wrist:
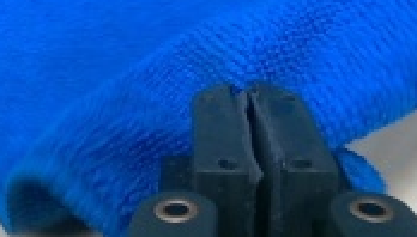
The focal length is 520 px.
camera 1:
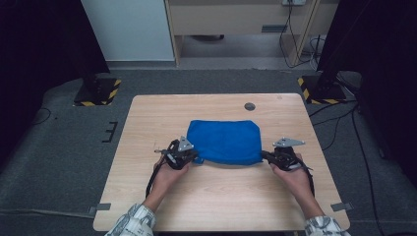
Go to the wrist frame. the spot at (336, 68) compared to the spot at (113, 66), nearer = spot at (336, 68)
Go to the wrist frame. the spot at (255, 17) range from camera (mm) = 116
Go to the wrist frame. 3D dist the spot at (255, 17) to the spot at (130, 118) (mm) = 38
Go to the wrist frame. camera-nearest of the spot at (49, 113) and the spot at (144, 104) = spot at (144, 104)
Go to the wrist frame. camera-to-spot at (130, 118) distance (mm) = 98
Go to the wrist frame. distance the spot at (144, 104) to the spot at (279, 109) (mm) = 26
